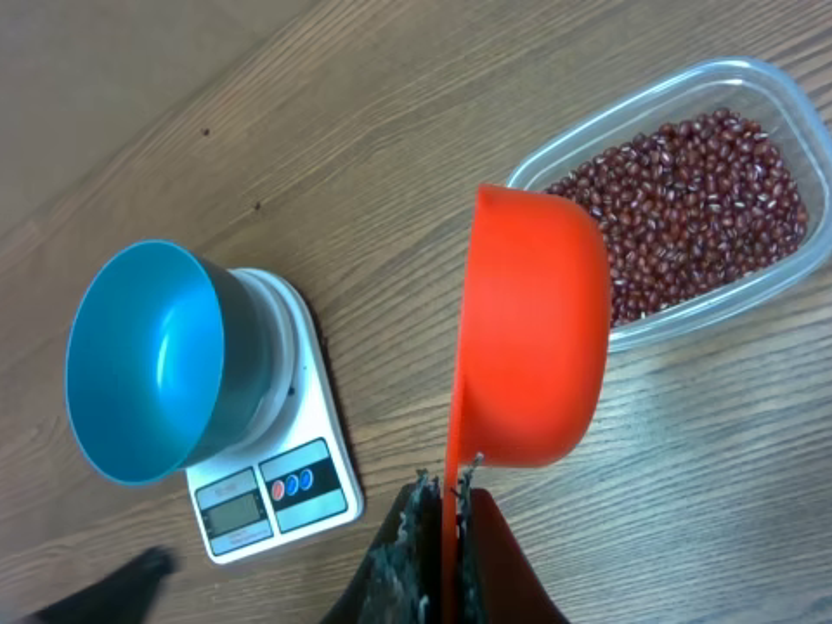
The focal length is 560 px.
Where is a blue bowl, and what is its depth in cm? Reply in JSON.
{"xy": [170, 354], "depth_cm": 45.6}
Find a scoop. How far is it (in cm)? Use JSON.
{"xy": [536, 302], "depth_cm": 9.2}
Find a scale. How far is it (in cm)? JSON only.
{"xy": [274, 487], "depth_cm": 42.2}
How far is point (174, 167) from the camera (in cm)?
55.5
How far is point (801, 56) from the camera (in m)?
0.32
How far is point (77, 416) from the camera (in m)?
0.41
